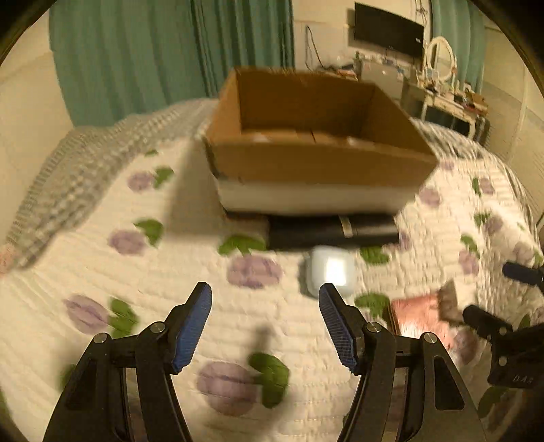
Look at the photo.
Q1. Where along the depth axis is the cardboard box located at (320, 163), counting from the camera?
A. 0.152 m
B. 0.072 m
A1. A

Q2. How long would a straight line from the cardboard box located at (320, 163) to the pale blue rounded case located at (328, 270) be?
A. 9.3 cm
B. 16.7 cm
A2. A

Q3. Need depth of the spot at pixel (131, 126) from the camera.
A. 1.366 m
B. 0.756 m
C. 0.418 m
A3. C

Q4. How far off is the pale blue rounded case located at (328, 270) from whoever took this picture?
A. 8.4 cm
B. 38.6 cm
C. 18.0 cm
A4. C

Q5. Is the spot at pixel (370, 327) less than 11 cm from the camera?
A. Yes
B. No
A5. A

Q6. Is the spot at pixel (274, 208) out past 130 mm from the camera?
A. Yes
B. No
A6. A

